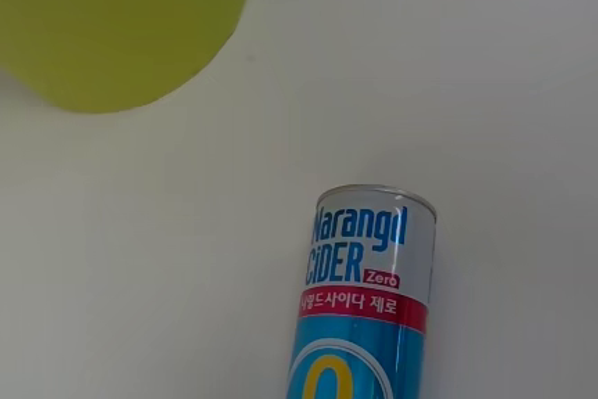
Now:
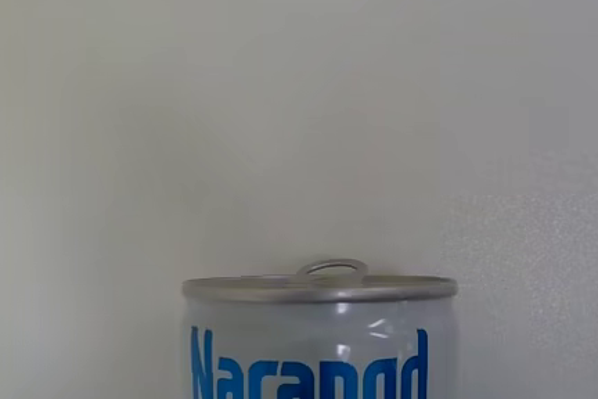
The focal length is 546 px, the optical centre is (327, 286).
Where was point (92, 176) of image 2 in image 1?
[262, 201]
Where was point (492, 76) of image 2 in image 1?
[466, 149]
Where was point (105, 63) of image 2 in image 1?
[273, 150]
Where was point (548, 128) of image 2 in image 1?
[496, 171]
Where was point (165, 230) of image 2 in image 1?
[298, 225]
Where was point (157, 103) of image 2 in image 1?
[298, 167]
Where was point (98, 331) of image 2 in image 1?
[259, 276]
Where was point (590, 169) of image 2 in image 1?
[519, 189]
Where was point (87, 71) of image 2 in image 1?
[264, 154]
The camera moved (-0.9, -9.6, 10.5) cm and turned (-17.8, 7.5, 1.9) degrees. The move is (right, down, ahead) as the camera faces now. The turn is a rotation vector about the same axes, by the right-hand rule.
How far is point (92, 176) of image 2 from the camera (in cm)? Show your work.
In image 1: (262, 201)
Lens distortion: small
With the camera's turn undone = (262, 201) rotated by (17.8, -7.5, -1.9) degrees = (170, 11)
Parallax in y = 11 - 176 = -165 px
Pixels from centre = 11 - 286 = -275 px
Depth = (focal length * move down - pixels from centre * move ahead) / parallax = (546 * (-9.6) - (-275) * 10.5) / (-165) = (-5241.6 - (-2887.5)) / (-165) = -2354.1 / (-165) = 14.3 cm
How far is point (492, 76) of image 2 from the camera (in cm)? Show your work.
In image 1: (466, 149)
Lens distortion: small
With the camera's turn undone = (466, 149) rotated by (17.8, -7.5, -1.9) degrees = (397, -51)
Parallax in y = -51 - 76 = -127 px
Pixels from centre = -51 - 286 = -337 px
Depth = (focal length * move down - pixels from centre * move ahead) / parallax = (546 * (-9.6) - (-337) * 10.5) / (-127) = (-5241.6 - (-3538.5)) / (-127) = -1703.1 / (-127) = 13.4 cm
